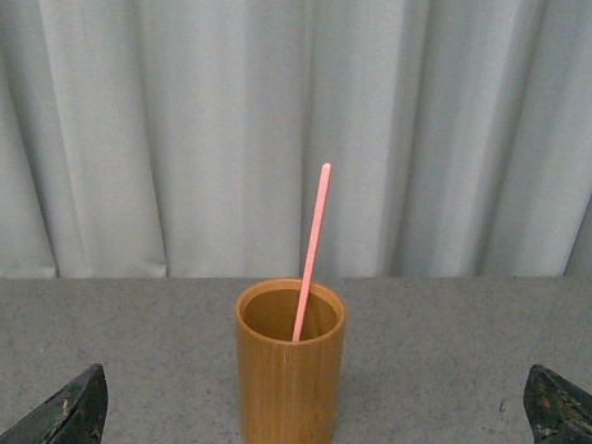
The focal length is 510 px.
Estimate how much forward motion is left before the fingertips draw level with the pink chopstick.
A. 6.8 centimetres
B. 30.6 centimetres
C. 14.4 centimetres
B
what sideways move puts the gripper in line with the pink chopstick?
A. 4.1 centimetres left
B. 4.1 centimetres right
B
